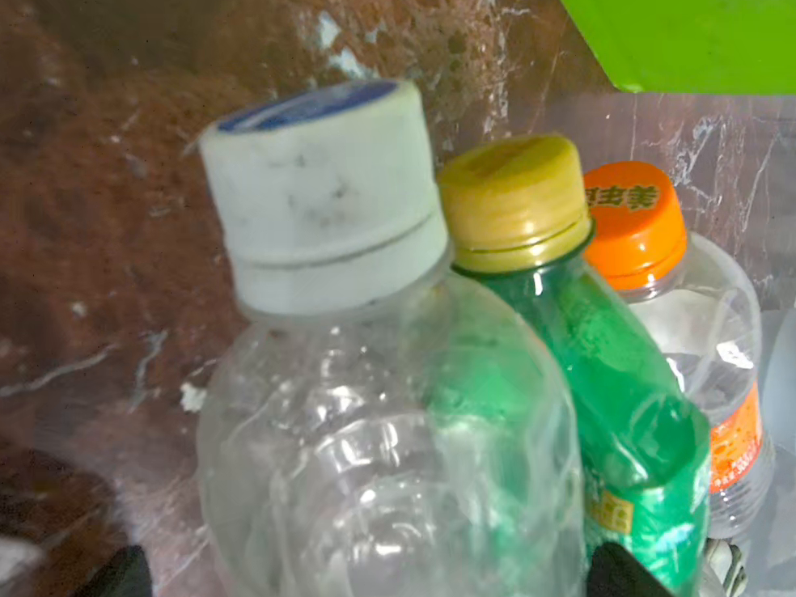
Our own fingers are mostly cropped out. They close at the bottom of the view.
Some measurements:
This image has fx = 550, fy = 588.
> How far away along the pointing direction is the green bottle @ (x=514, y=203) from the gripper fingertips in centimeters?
3.8 cm.
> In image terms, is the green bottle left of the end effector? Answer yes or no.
No.
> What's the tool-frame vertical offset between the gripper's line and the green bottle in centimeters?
Up by 5.0 cm.
